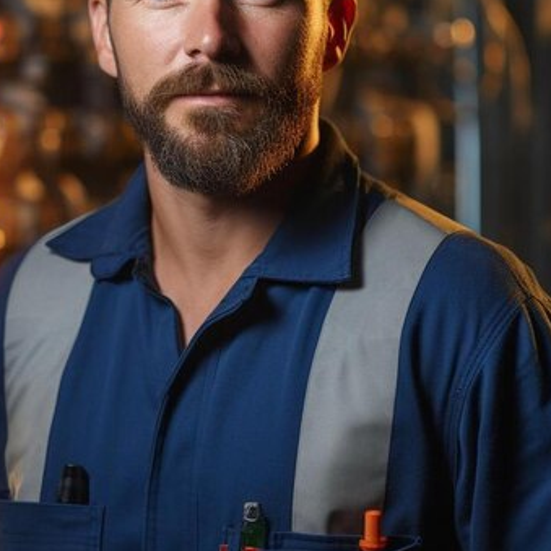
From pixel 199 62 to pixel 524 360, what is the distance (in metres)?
0.39

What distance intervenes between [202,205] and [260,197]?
0.06m

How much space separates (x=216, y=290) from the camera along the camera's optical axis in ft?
4.60

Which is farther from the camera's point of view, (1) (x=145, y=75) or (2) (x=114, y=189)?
(2) (x=114, y=189)

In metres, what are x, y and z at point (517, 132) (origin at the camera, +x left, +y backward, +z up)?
(-0.51, -3.00, 0.30)

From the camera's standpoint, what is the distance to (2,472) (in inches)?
57.6

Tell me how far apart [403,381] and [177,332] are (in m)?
0.23

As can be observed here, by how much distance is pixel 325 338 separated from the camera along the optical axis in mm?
1322

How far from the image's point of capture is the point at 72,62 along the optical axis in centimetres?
242

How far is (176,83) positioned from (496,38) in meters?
1.75

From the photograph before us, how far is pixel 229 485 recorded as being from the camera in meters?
1.31

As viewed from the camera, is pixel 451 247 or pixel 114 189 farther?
pixel 114 189

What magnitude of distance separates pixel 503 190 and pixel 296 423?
1811 mm

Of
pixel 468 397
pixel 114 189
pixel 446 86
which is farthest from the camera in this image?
pixel 446 86

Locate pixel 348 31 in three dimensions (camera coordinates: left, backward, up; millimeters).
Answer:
(-75, -1458, 249)

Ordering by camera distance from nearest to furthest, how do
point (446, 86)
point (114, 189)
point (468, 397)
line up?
point (468, 397)
point (114, 189)
point (446, 86)

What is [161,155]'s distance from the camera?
1333mm

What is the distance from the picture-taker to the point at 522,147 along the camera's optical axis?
3.02m

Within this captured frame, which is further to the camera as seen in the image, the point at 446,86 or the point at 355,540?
the point at 446,86

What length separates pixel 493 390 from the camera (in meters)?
1.24

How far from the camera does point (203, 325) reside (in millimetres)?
1341

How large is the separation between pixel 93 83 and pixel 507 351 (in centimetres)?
134

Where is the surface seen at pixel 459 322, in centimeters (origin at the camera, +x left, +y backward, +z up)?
(-16, -127, -4)
